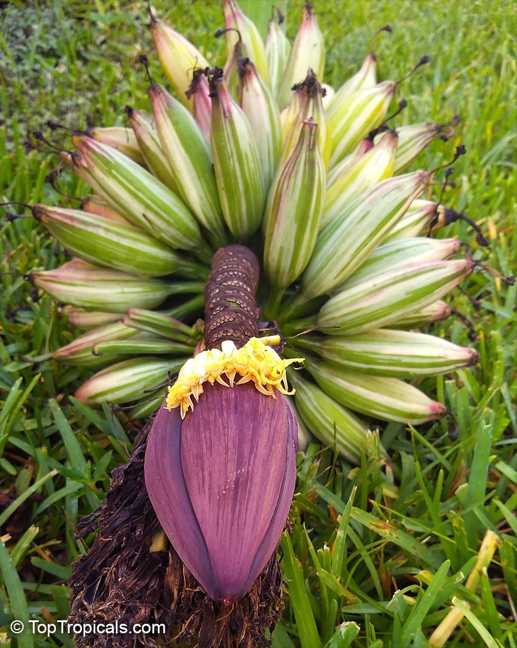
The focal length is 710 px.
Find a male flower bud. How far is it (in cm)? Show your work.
Location: (225, 465)
Opposite edges: (217, 598), (231, 342)
Size in pixels = sqrt((231 - 217)**2 + (598 - 342)**2) = 256 px
Real size ~ 13.3 cm
Distance = focal length * real size / size in pixels = 710 * 13.3 / 256 = 36.9 cm
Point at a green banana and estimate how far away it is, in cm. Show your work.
Location: (391, 353)
Opposite edges: (292, 343), (479, 358)
Size in pixels = sqrt((479 - 292)**2 + (358 - 343)**2) = 188 px
Real size ~ 14.6 cm
Distance = focal length * real size / size in pixels = 710 * 14.6 / 188 = 55.1 cm
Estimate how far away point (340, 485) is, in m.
0.58
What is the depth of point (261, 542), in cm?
36.0
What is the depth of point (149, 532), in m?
0.39
